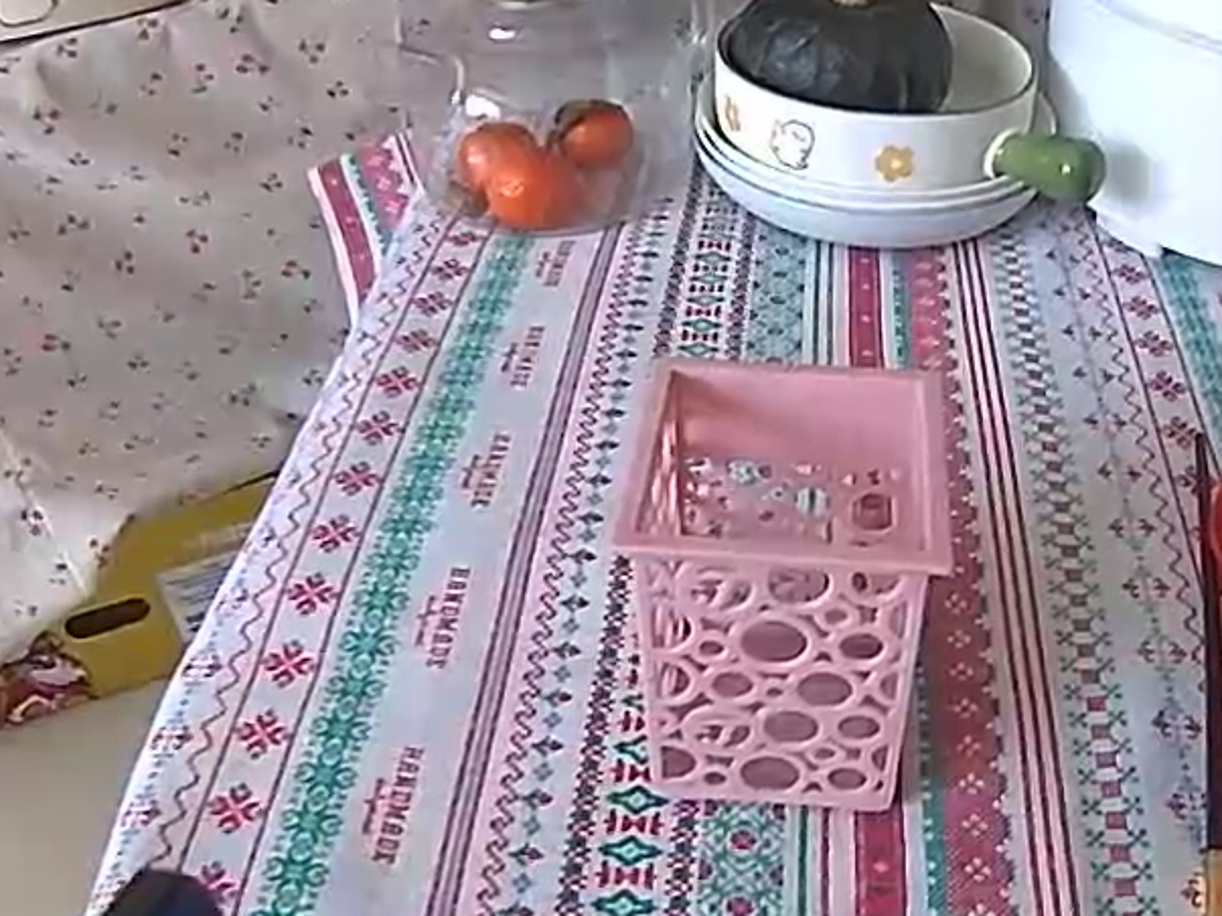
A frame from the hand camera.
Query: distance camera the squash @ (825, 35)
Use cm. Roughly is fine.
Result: Depth: 51 cm.
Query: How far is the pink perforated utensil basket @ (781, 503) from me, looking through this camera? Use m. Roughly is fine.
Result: Somewhere near 0.35 m.
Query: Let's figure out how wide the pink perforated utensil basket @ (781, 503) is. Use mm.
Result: I'd estimate 68 mm.
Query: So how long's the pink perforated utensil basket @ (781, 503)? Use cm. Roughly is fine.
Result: It's 12 cm long.
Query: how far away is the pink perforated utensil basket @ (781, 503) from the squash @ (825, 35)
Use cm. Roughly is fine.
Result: Approximately 26 cm.
